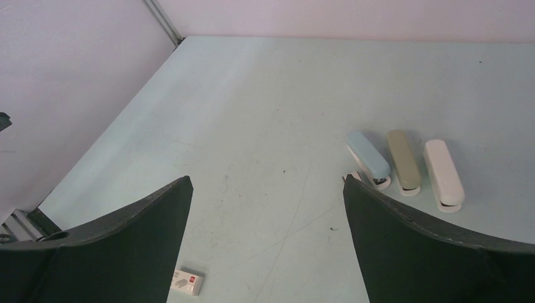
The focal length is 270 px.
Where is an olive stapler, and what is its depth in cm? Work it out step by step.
Pixel: (404, 161)
Edge pixels: (396, 131), (412, 195)
Apparent size = sqrt((412 - 396)**2 + (195 - 131)**2) = 66 px
Real size ~ 10.3 cm
Distance from the camera = focal length * real size / apparent size = 270 * 10.3 / 66 = 42.1 cm
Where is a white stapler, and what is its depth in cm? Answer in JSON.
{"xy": [443, 173], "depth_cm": 37.4}
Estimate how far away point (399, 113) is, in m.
0.501
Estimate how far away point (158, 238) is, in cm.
10.3
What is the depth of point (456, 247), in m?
0.060
